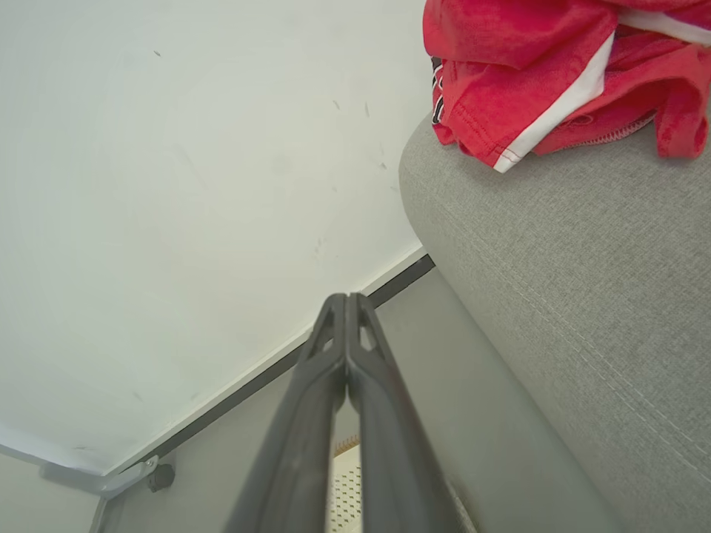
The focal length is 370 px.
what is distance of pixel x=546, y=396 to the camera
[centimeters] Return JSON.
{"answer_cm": 24.2}
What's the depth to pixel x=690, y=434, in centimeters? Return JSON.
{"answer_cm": 14.2}
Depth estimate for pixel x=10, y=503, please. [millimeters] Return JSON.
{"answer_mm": 719}
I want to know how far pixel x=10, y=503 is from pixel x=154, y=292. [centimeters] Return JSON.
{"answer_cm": 61.1}
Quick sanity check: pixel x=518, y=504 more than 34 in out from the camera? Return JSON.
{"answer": false}
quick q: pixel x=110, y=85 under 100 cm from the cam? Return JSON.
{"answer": true}
